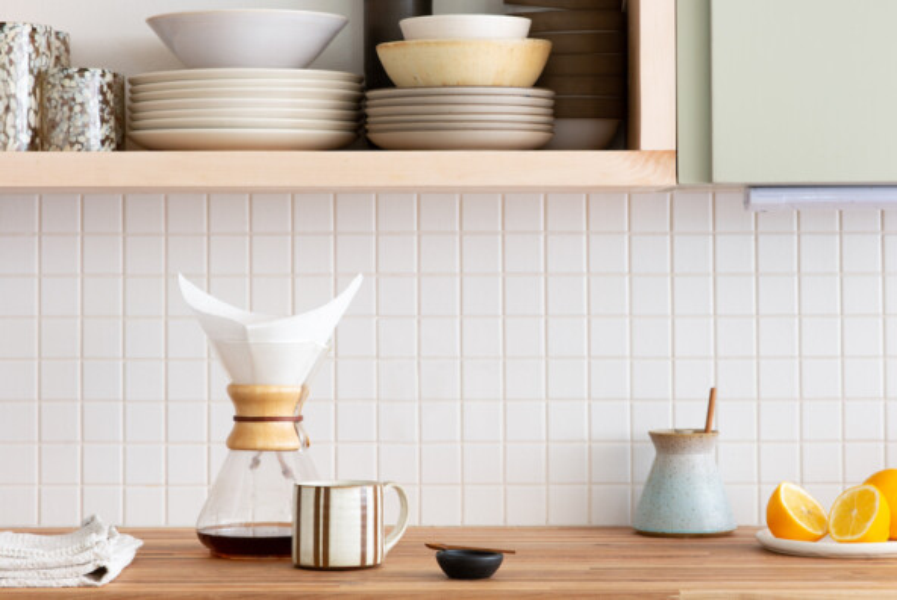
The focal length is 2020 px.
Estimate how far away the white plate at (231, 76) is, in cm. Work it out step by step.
Endpoints: (128, 78), (360, 76)
Real size: about 25.6 cm
Size in the image = sqrt((360 - 128)^2 + (78 - 76)^2) = 232 px
Distance = focal length * real size / size in the image = 2020 * 25.6 / 232 = 222.9 cm
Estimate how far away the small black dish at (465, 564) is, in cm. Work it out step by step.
Endpoints: (435, 559), (502, 562)
Real size: about 6.9 cm
Size in the image = sqrt((502 - 435)^2 + (562 - 559)^2) = 67 px
Distance = focal length * real size / size in the image = 2020 * 6.9 / 67 = 208.0 cm
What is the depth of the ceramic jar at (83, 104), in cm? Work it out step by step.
Endpoints: (83, 67), (83, 151)
Real size: about 9.5 cm
Size in the image = 151 - 67 = 84 px
Distance = focal length * real size / size in the image = 2020 * 9.5 / 84 = 228.5 cm
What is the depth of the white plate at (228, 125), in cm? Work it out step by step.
Endpoints: (128, 124), (357, 124)
Real size: about 25.2 cm
Size in the image = 357 - 128 = 229 px
Distance = focal length * real size / size in the image = 2020 * 25.2 / 229 = 222.3 cm
